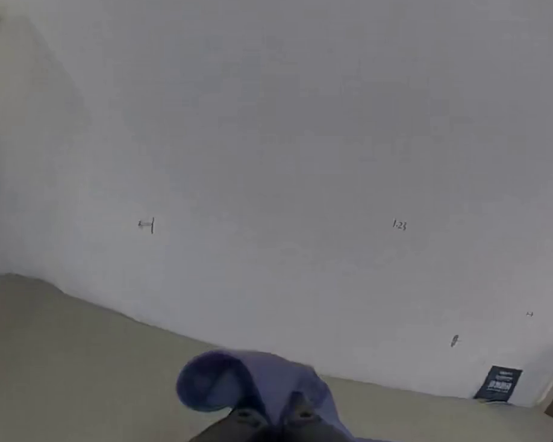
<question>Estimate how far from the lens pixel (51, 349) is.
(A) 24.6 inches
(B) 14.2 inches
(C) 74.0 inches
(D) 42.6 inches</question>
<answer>(A) 24.6 inches</answer>
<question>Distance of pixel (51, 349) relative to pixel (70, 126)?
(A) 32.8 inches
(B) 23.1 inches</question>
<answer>(B) 23.1 inches</answer>
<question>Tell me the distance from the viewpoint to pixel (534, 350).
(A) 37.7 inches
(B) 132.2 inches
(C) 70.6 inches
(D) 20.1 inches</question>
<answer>(A) 37.7 inches</answer>
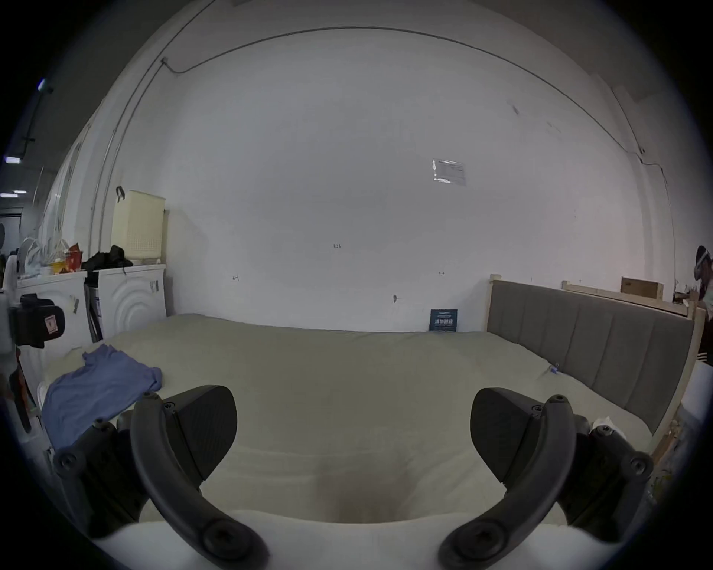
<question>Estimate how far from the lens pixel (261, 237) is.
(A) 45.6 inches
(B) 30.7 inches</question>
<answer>(A) 45.6 inches</answer>
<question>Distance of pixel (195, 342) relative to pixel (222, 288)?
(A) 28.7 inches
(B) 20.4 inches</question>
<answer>(B) 20.4 inches</answer>
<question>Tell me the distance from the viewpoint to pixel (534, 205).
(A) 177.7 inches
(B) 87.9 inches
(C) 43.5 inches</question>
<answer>(C) 43.5 inches</answer>
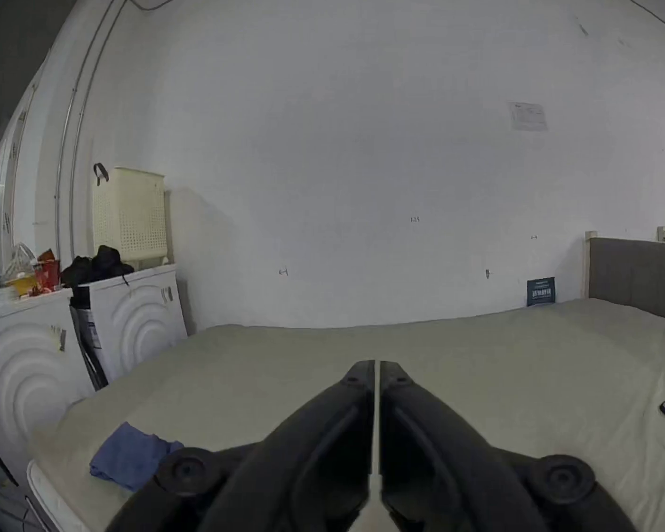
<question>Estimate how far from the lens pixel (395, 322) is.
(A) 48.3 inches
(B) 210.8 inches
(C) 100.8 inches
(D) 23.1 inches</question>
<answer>(A) 48.3 inches</answer>
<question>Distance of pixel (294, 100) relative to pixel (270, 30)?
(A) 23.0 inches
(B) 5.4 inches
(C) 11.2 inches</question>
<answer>(A) 23.0 inches</answer>
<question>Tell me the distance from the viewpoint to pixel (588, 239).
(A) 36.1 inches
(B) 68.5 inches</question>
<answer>(A) 36.1 inches</answer>
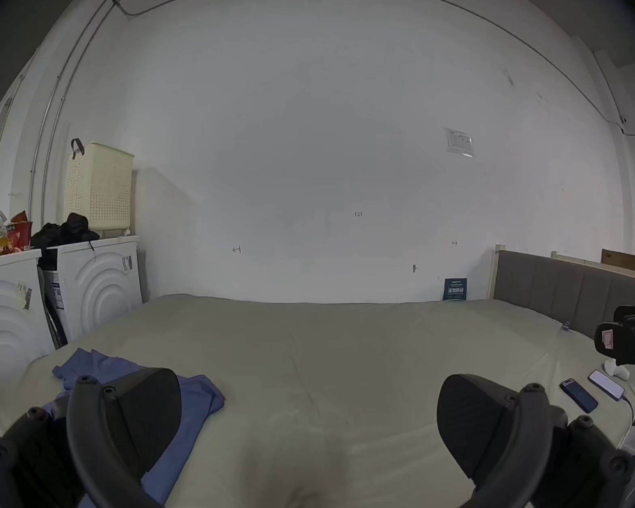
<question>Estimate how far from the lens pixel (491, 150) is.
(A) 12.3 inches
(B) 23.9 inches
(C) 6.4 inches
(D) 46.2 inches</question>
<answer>(D) 46.2 inches</answer>
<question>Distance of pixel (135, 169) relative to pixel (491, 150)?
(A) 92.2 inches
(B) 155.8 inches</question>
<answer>(A) 92.2 inches</answer>
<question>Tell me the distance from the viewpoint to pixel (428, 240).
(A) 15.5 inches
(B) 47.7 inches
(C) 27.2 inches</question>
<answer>(B) 47.7 inches</answer>
